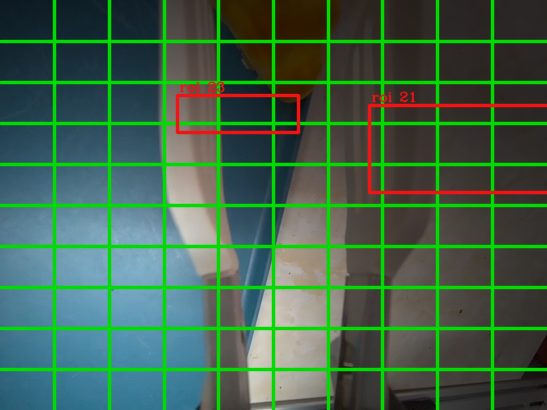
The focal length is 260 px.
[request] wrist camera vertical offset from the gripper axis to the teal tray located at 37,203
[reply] Looks like 42 mm up.
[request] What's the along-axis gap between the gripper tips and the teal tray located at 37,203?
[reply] 54 mm in the pointing direction.
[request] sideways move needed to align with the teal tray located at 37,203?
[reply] 120 mm to the left, more or less.
